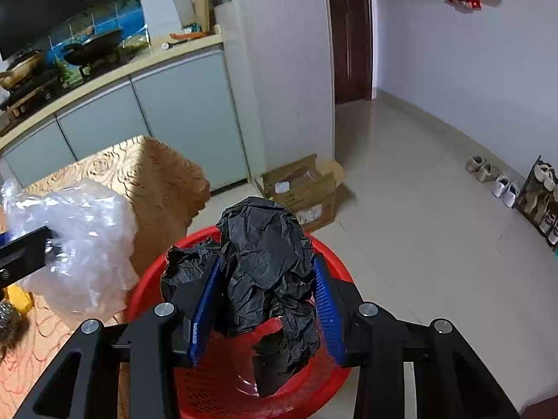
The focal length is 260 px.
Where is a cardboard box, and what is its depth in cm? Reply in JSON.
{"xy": [310, 181], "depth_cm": 97.1}
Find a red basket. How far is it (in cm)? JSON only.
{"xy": [218, 410], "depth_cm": 15.1}
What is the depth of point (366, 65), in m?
1.86
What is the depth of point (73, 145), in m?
0.84
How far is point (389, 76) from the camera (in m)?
1.81
